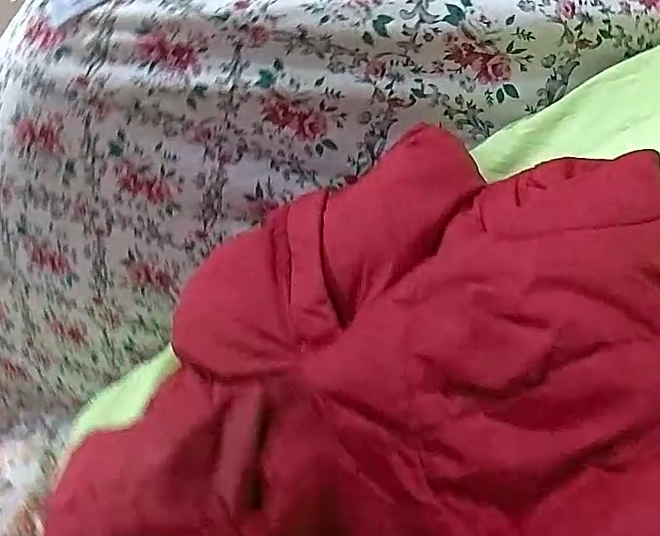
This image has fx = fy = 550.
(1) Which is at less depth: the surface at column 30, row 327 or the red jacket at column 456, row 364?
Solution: The red jacket at column 456, row 364 sits closer.
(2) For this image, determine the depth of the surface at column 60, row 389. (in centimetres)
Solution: I'd say 64.2 centimetres.
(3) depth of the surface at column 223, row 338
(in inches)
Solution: Roughly 15.4 inches from the viewpoint.
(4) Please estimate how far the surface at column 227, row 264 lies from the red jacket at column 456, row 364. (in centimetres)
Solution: About 24.2 centimetres apart.
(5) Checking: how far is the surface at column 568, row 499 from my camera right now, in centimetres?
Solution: It's roughly 16.2 centimetres from the lens.
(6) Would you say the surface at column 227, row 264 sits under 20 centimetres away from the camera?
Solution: No
